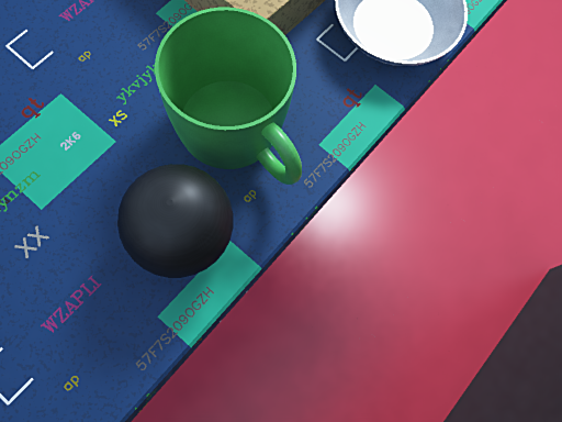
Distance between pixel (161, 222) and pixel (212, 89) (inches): 5.3
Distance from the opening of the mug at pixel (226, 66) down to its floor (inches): 2.7
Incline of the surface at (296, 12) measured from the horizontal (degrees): 90
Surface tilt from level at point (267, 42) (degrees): 88
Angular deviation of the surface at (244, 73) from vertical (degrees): 9
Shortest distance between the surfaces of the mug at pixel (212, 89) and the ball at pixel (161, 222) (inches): 0.5
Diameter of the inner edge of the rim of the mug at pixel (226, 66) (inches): 3.0
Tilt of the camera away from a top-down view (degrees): 19
